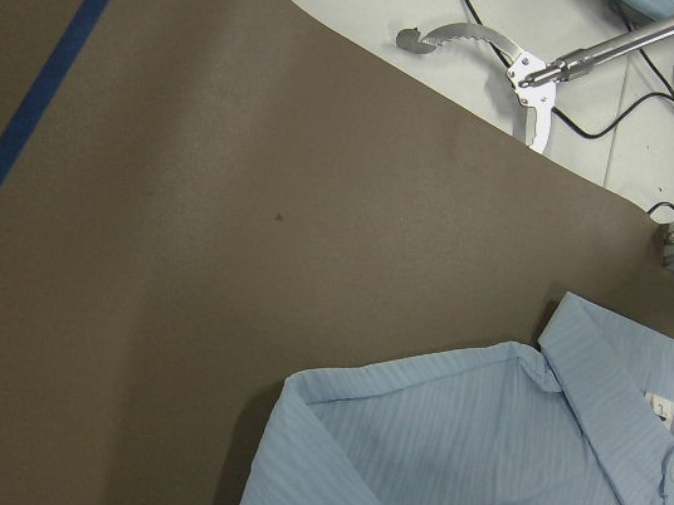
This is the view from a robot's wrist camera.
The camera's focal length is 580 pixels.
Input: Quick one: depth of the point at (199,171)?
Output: 28.3 cm
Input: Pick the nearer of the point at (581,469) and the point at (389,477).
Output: The point at (389,477)
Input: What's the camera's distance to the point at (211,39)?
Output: 30.1 cm
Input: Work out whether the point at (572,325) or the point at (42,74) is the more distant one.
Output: The point at (572,325)
